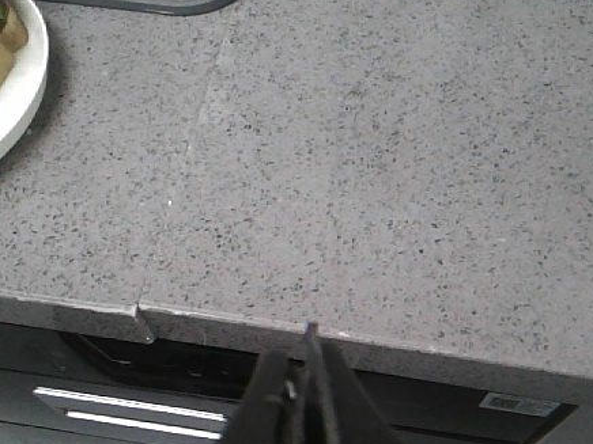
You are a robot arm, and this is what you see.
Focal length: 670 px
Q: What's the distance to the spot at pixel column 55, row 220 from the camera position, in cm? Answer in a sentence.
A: The spot at pixel column 55, row 220 is at a depth of 33.6 cm.
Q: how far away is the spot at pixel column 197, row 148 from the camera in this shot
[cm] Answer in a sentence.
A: The spot at pixel column 197, row 148 lies at roughly 35.6 cm from the camera.
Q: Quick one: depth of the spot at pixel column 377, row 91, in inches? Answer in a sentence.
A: The spot at pixel column 377, row 91 sits 14.7 in from the camera.
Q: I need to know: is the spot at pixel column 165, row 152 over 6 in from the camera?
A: Yes
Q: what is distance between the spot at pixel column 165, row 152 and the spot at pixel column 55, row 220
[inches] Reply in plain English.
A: Straight-line distance, the spot at pixel column 165, row 152 to the spot at pixel column 55, row 220: 2.6 in.
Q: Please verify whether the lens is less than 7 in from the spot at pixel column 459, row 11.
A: No
